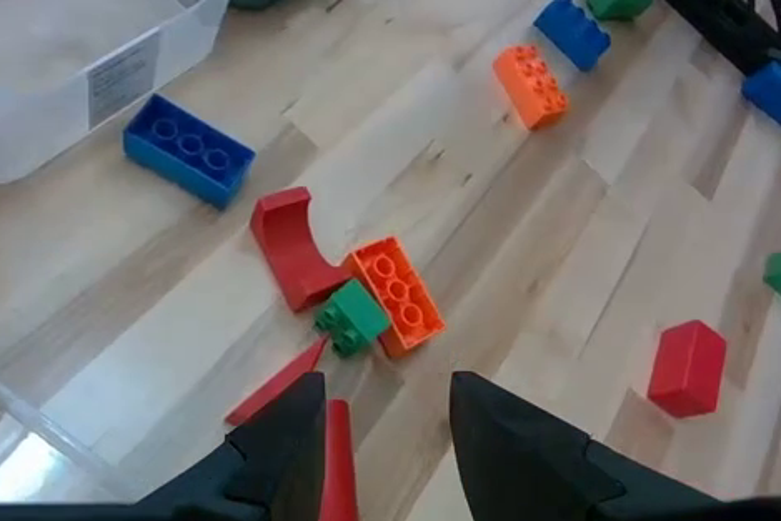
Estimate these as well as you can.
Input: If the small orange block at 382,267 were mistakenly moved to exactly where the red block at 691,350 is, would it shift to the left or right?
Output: right
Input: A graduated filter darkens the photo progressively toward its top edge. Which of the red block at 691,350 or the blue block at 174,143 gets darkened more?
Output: the blue block
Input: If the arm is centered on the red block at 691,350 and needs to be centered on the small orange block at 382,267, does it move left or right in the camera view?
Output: left
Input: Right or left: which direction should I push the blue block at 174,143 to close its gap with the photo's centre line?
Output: right
